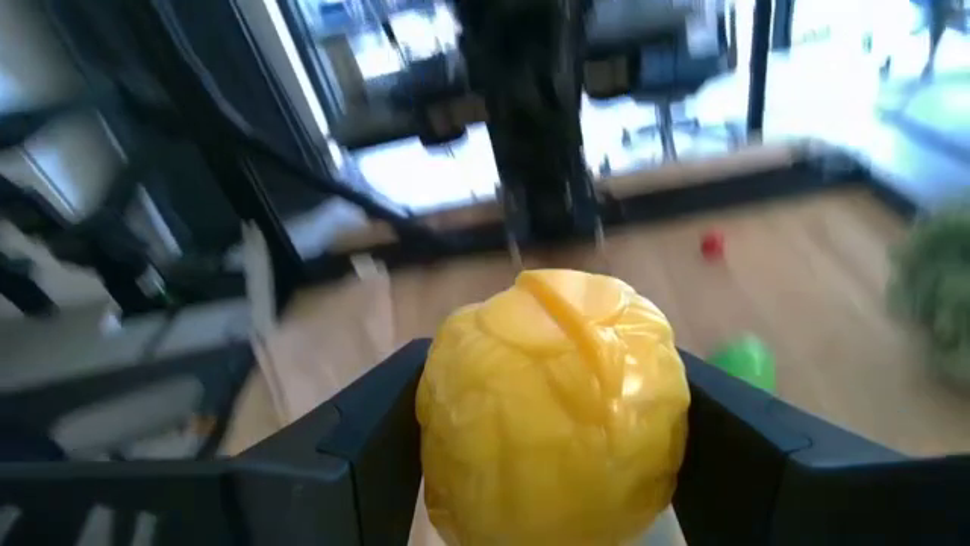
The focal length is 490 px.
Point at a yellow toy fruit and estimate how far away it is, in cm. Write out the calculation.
Pixel: (553, 396)
Endpoints: (417, 407), (687, 407)
Size in pixels = 687 - 417 = 270 px
Actual size ≈ 4.5 cm
Distance = focal length * actual size / size in pixels = 490 * 4.5 / 270 = 8.2 cm
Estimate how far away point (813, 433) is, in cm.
6.5
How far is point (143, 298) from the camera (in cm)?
72.6
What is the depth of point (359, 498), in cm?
6.3
